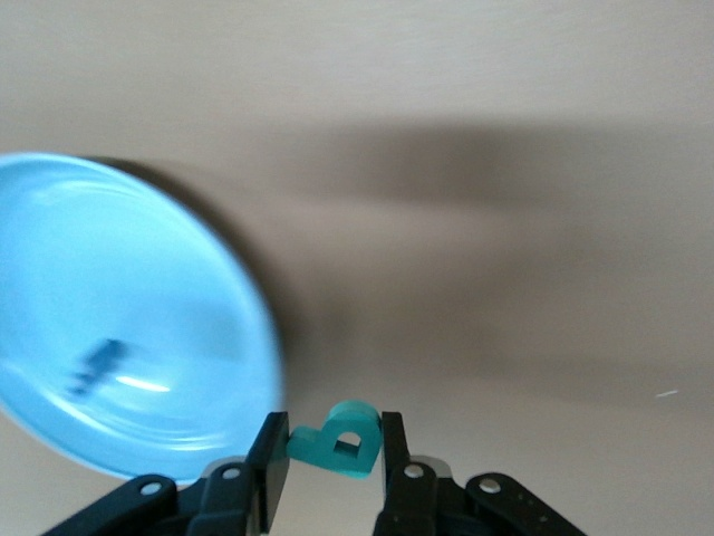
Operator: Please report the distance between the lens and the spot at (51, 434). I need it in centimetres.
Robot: 26.5 centimetres
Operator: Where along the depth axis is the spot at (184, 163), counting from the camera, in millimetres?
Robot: 202 millimetres
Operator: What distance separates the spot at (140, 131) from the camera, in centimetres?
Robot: 19.9 centimetres
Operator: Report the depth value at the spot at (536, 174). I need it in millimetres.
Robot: 178 millimetres
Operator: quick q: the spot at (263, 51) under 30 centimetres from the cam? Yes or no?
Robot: Yes
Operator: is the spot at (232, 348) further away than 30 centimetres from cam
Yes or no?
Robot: No
